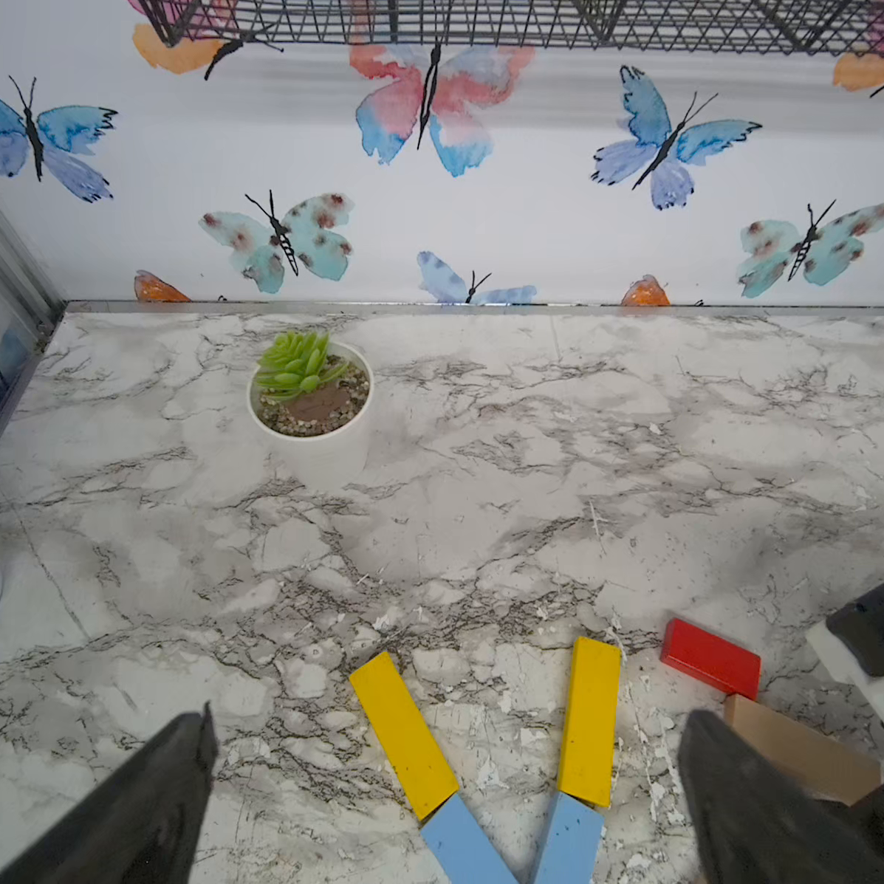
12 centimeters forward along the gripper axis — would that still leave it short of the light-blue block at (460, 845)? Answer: no
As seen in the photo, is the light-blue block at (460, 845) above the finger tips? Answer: No.
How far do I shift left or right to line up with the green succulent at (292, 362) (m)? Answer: It's 0.098 meters left.
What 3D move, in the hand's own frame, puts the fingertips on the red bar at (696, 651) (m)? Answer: The gripper should go 0.183 meters right, 0.186 meters down and 0.187 meters forward.
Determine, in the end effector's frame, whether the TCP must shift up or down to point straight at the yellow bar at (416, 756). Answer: Shift down.
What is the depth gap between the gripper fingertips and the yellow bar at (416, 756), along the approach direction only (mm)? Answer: 133 millimeters forward.
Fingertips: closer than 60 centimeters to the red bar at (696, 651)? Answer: yes
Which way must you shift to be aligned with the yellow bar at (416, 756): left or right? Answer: It's left for the yellow bar at (416, 756).
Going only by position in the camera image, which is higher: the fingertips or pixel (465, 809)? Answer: The fingertips are higher in the camera image.
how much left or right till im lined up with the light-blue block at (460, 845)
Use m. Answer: It comes to 0.014 meters right.
